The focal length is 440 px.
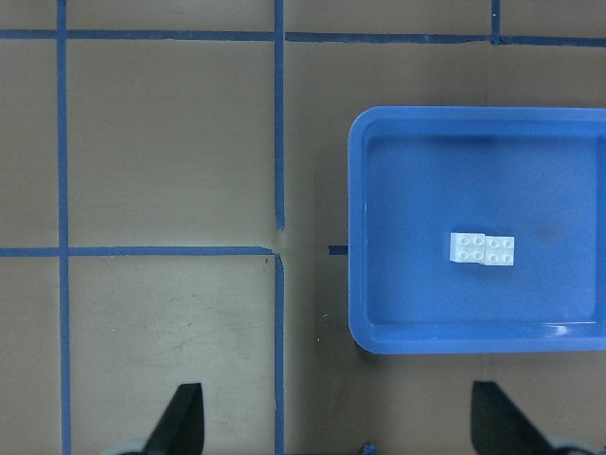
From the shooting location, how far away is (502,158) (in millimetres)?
502

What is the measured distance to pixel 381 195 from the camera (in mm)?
499

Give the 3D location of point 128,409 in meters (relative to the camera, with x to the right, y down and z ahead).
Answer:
(-0.204, 0.208, 0.499)

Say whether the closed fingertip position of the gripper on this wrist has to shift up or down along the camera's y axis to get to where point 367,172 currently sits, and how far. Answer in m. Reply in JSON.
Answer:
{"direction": "up", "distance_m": 0.121}

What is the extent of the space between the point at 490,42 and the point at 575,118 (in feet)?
0.417

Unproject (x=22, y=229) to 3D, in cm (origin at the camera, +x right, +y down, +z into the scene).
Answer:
(-32.0, 0.3, 49.0)

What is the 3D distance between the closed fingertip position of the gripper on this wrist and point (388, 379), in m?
0.374

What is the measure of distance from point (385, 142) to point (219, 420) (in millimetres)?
370

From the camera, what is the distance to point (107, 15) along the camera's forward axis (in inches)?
19.20

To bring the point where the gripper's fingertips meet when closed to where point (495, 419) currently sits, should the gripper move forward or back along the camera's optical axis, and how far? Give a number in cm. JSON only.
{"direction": "back", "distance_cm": 3.3}

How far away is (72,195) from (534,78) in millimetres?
543

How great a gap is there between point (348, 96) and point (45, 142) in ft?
1.129

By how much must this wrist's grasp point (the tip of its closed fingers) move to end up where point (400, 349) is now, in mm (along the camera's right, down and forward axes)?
(89, 74, 314)

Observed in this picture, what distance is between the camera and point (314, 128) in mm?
497

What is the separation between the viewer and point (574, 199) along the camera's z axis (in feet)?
1.658

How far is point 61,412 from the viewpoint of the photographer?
497mm

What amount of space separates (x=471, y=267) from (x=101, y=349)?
432 millimetres

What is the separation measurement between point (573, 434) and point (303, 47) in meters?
0.549

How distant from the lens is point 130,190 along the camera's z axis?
0.494m

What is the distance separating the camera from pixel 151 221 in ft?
1.624

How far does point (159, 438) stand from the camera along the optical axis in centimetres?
11.2

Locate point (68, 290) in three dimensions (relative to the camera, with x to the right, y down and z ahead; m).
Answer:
(-0.269, 0.072, 0.494)
